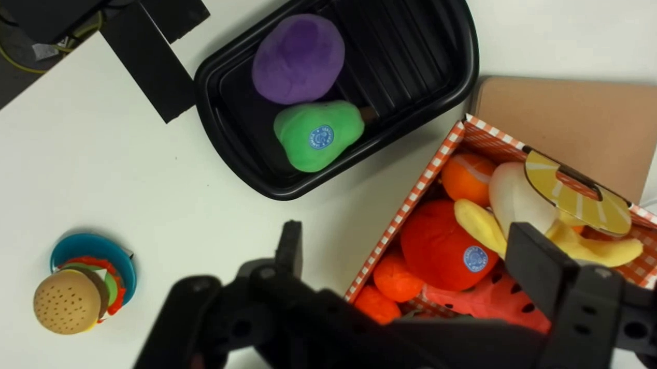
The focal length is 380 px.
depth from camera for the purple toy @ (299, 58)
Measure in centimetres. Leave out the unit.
30.4
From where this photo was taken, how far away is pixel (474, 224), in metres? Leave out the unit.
0.290
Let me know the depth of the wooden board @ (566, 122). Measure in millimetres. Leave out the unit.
354
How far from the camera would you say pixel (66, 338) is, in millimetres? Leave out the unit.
473
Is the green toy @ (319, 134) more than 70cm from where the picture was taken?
No
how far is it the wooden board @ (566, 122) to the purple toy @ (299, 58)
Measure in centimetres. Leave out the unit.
25.3
